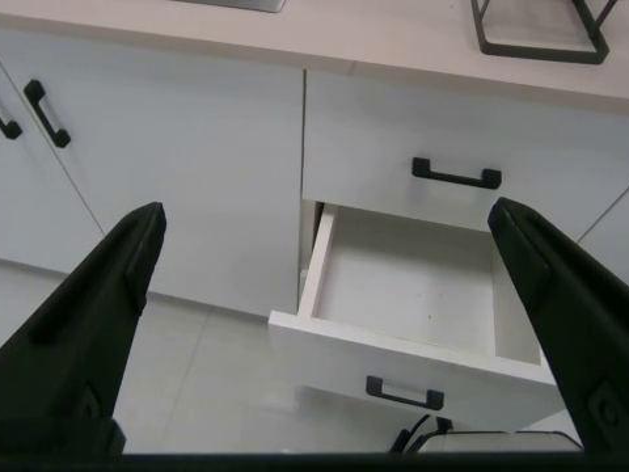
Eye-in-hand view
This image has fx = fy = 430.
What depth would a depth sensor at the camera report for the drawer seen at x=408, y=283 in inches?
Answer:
Around 29 inches.
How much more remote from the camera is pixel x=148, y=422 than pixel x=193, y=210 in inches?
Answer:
Around 8 inches.
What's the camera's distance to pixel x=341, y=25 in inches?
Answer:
Around 18 inches.
